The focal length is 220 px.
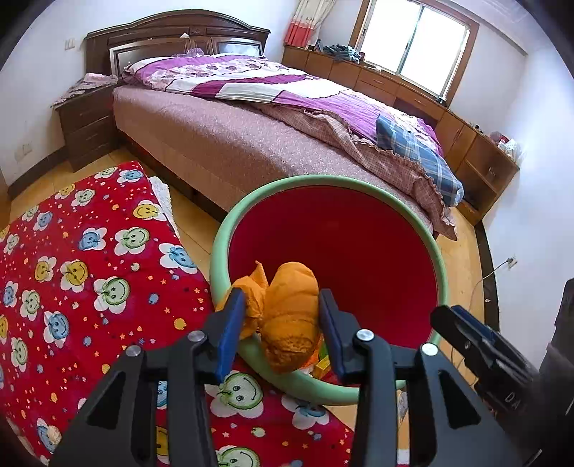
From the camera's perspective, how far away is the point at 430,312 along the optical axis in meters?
0.189

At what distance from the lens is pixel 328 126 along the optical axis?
594 mm

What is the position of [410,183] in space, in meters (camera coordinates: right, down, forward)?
(0.330, -0.142, 0.498)

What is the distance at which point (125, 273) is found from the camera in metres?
0.149

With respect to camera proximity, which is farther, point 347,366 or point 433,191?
point 433,191

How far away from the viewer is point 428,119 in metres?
1.896

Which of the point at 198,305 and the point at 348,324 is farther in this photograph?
the point at 198,305

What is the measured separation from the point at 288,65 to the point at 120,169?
10.589ft

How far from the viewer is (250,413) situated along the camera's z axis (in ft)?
0.345

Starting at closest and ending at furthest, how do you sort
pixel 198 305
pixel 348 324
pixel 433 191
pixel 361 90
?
1. pixel 348 324
2. pixel 198 305
3. pixel 433 191
4. pixel 361 90

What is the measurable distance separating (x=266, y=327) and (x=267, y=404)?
6.0 centimetres

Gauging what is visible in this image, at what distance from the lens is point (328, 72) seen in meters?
2.235

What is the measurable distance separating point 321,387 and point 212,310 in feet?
0.306

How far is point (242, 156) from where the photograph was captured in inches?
23.96

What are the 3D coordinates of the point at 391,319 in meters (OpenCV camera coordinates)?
(0.138, 0.106, 0.248)

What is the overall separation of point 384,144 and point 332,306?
0.578 meters

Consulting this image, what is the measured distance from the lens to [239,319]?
9.8 cm

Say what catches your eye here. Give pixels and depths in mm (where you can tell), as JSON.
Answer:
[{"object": "bed", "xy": [251, 144], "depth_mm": 593}, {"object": "crumpled wad", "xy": [291, 316], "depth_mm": 105}, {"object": "bin", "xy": [440, 259], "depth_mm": 205}, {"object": "patterned mat", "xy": [90, 273]}]
